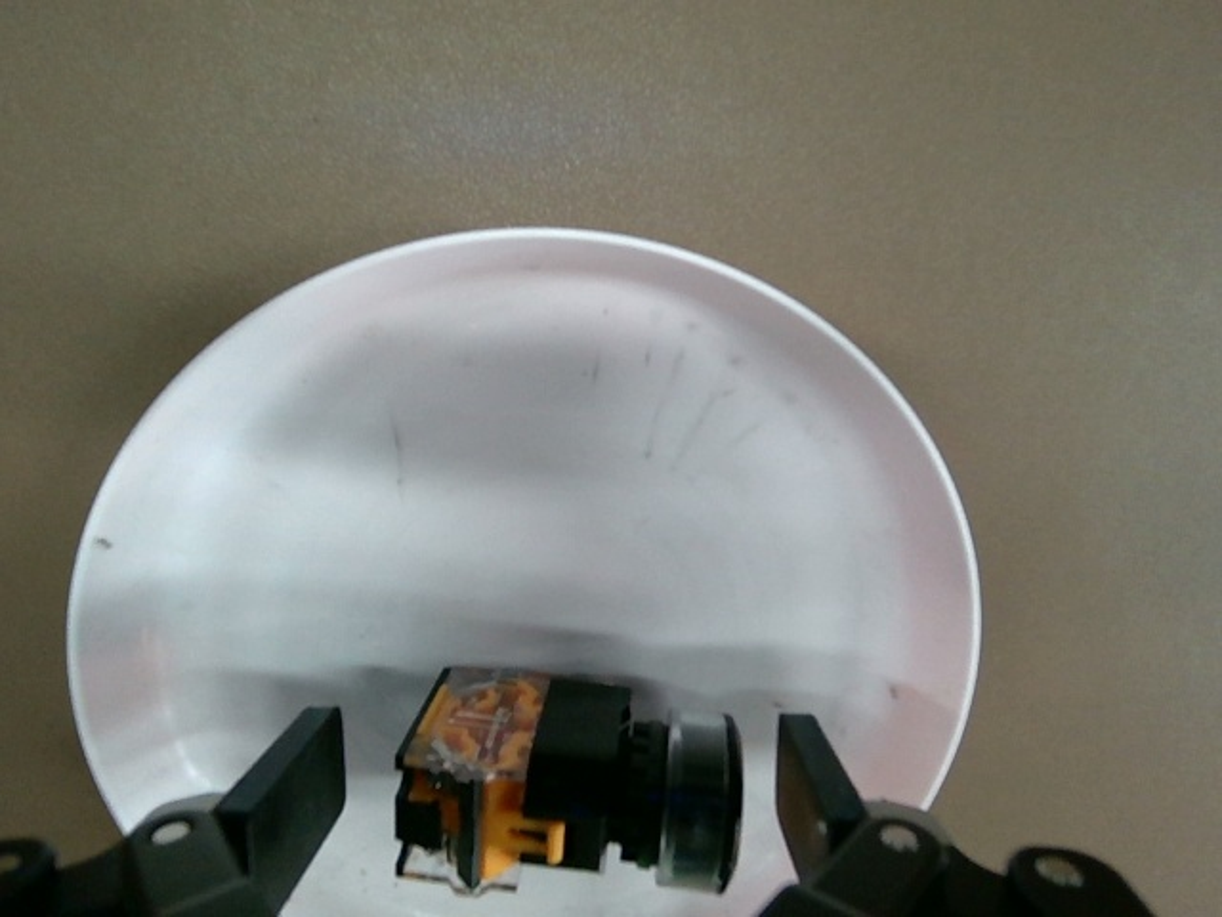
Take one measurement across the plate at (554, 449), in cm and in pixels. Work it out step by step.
Physical size ≈ 17.6 cm
Edges: (75, 573), (974, 573)
Size in pixels = 974 - 75 = 899 px
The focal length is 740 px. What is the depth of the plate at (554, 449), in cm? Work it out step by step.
Distance from the camera = focal length * physical size / size in pixels = 740 * 17.6 / 899 = 14.5 cm
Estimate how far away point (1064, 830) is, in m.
0.200
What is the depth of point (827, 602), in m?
0.171
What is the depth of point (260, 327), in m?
0.127
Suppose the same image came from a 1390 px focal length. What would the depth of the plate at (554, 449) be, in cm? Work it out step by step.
Distance from the camera = focal length * physical size / size in pixels = 1390 * 17.6 / 899 = 27.2 cm
